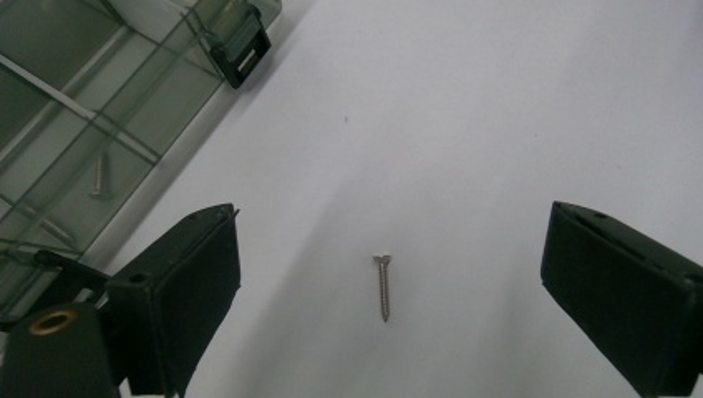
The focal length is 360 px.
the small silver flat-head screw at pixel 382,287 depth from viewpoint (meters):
0.14
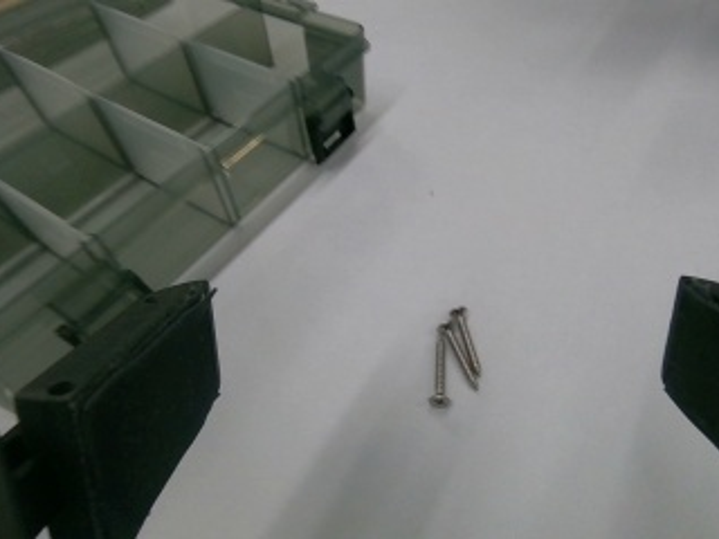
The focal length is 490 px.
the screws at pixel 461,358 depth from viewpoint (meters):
0.16
